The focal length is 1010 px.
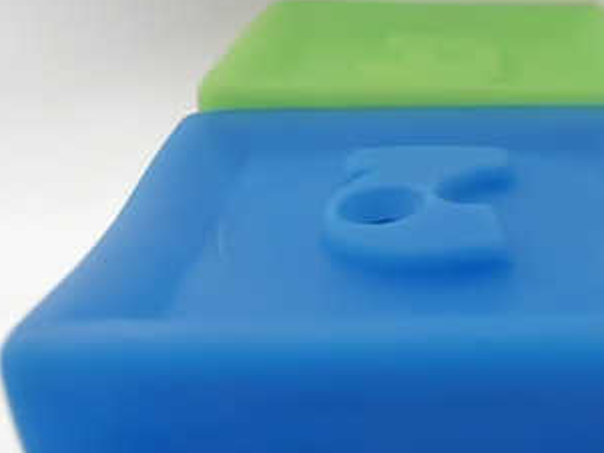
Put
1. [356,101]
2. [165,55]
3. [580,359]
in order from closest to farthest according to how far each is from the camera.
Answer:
[580,359], [356,101], [165,55]

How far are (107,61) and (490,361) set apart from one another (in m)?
0.12

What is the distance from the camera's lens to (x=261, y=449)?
0.07 metres

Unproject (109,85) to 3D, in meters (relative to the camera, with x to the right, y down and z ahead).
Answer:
(-0.032, -0.024, 0.174)

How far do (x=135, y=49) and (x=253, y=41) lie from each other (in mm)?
40

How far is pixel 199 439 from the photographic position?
7.4 centimetres

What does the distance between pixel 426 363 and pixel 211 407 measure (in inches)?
0.59

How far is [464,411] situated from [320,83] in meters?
0.06

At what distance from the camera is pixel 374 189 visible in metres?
0.09

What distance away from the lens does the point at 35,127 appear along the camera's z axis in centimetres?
17.8

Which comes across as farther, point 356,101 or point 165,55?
point 165,55

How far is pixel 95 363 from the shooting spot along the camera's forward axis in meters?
0.07

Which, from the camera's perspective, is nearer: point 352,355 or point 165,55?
point 352,355

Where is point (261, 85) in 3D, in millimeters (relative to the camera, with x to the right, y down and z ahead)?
(-5, -16, 117)

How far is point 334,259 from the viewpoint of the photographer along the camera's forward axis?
8.2 centimetres

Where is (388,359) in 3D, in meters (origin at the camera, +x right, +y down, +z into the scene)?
(0.006, 0.009, 0.071)

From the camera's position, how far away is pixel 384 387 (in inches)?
2.79

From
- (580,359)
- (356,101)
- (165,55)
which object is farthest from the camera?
(165,55)

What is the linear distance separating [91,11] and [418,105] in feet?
0.24

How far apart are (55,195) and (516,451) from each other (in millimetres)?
126

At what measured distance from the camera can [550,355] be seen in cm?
6.9

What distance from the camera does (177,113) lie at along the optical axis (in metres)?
0.17
